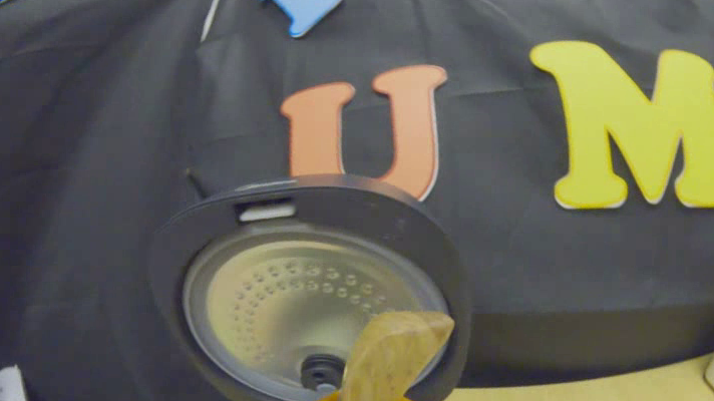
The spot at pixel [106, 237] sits 566 millimetres from the camera.
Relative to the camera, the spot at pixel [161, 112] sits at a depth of 689 millimetres.
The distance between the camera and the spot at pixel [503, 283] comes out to 472 millimetres.
